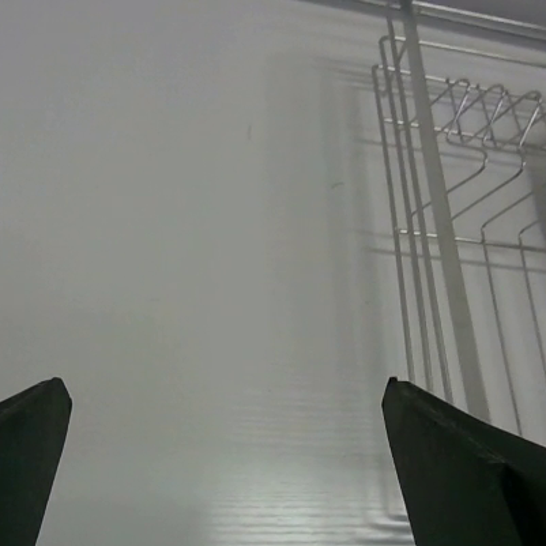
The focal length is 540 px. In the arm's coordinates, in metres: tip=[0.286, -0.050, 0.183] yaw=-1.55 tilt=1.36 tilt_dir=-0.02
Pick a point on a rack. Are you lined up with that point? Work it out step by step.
Rack: at (447, 273)
Spot straight below the gripper: (171, 504)
Offset right in the picture ≈ 0.198 m
Offset up in the picture ≈ 0.172 m
Picture right, in the arm's axes = (cos(yaw), sin(yaw)) = (cos(-1.55), sin(-1.55)) = (0.021, -1.000)
Picture up, in the arm's axes = (-sin(yaw), cos(yaw)) = (1.000, 0.021)
Move = offset right × picture right + offset up × picture up = 0.198 × (0.021, -1.000) + 0.172 × (1.000, 0.021) = (0.176, -0.194) m
Goal = tip + move = (0.286, -0.050) + (0.176, -0.194) = (0.462, -0.244) m
Distance to move = √(0.176² + (-0.194)²) = 0.262 m
Lined up (within 0.02 m)? 0.262 ≥ 0.02, so no
